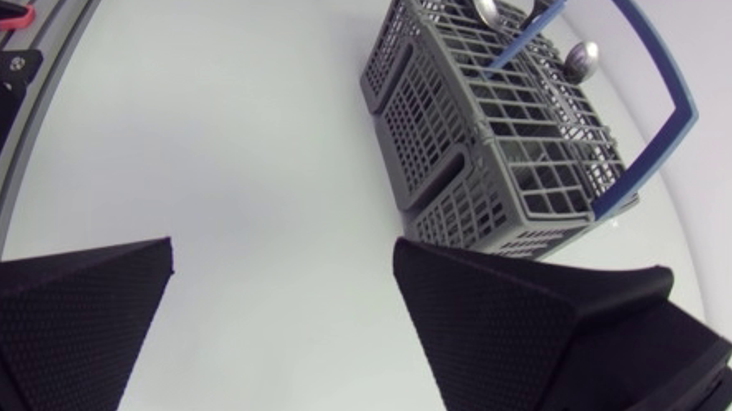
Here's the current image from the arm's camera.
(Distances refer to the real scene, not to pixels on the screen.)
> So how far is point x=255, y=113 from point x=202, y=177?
That's roughly 7.7 cm.
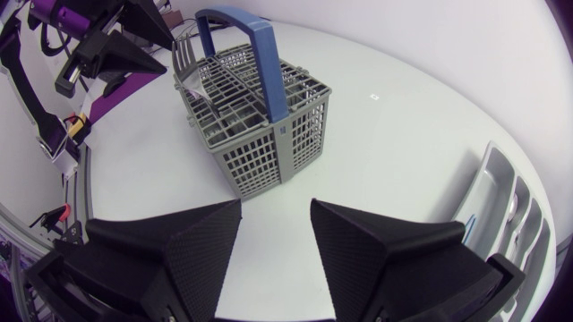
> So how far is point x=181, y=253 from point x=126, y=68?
That's roughly 17.5 cm.
